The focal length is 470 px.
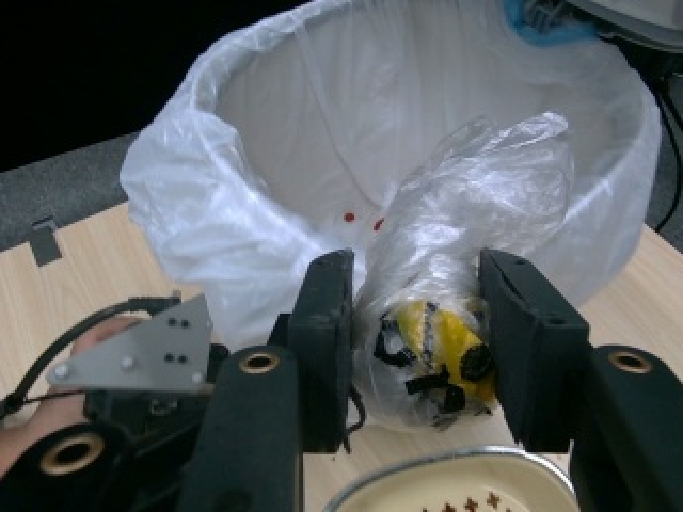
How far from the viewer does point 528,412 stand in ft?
0.245

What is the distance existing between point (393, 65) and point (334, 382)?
28.3cm

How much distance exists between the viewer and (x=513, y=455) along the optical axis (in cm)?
23.1

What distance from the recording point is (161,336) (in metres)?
0.259

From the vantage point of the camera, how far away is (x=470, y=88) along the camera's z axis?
30.0 centimetres

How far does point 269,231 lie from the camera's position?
0.176 m

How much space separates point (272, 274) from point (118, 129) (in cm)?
147.3

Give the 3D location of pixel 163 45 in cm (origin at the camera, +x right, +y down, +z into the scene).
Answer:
(-48.8, -58.0, 131.0)

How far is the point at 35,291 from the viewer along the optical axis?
0.444 m

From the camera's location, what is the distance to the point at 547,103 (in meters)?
0.258

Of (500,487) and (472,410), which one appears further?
(500,487)

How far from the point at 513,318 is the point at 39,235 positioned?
520 millimetres

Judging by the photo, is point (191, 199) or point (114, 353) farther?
point (114, 353)

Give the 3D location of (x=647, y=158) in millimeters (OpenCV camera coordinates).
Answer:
(140, -44, 201)

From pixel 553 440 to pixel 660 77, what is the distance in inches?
72.02

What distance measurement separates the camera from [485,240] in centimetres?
11.5

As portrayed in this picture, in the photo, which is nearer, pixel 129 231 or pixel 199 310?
pixel 199 310

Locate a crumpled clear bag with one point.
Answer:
(479, 193)
